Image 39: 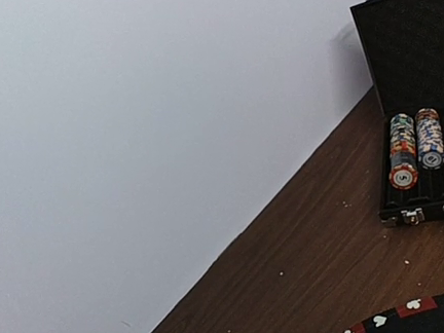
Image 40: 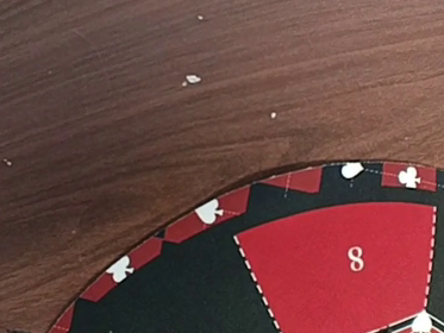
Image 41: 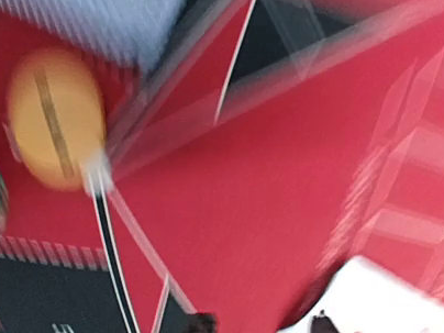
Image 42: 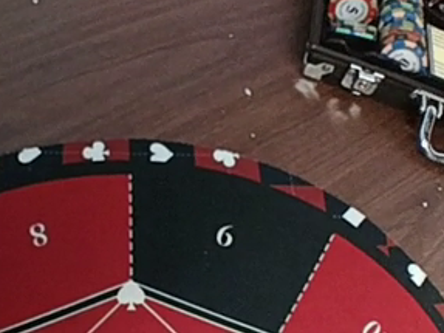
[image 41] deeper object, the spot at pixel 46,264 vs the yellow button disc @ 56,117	the spot at pixel 46,264
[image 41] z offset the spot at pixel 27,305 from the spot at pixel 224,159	0.035 m
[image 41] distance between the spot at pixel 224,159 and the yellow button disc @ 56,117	0.077 m
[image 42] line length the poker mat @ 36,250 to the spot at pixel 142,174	0.081 m
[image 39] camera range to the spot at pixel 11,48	0.392 m
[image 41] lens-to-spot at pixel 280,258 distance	0.163 m
